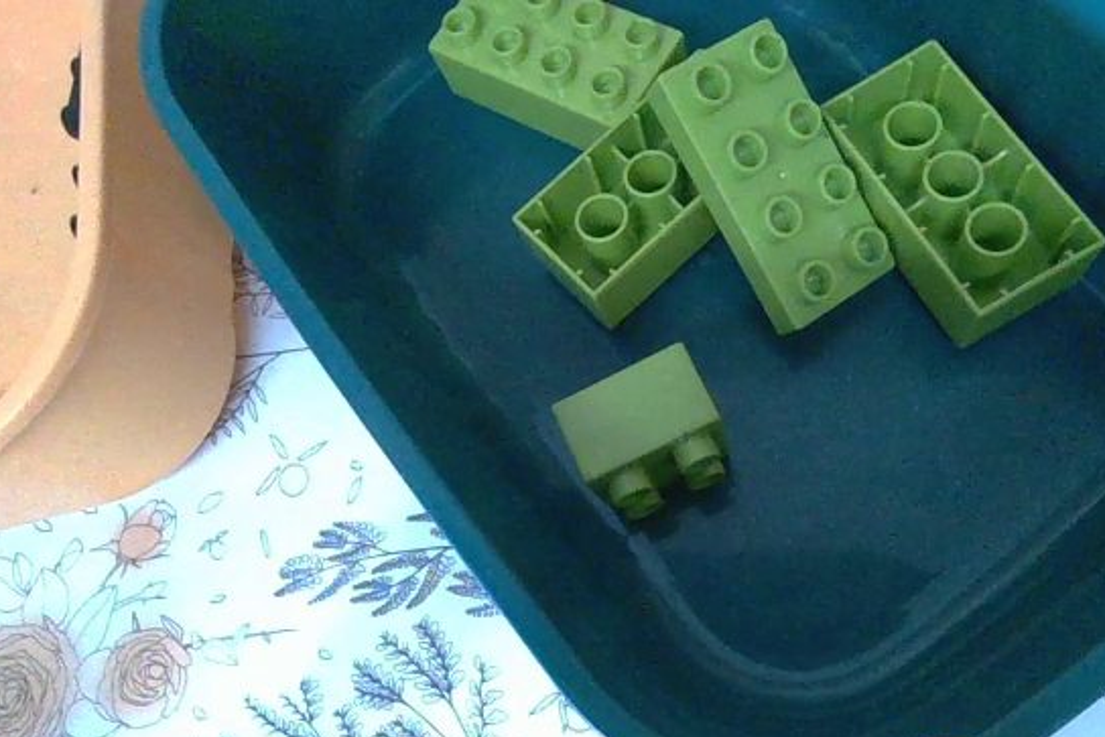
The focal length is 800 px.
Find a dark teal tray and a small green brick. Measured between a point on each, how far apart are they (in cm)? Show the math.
Dark teal tray: at (953, 539), depth ≈ 18.0 cm
Small green brick: at (736, 110), depth ≈ 17.6 cm
Difference in the image plane ≈ 10.8 cm
Depth difference = 18.0 − 17.6 = 0.4 cm
Straight-line distance = √(difference in the image plane² + depth difference²) = √(10.8² + 0.4²) = 10.8 cm
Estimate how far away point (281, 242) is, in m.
0.161
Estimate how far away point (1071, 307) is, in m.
0.185
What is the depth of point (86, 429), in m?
0.178
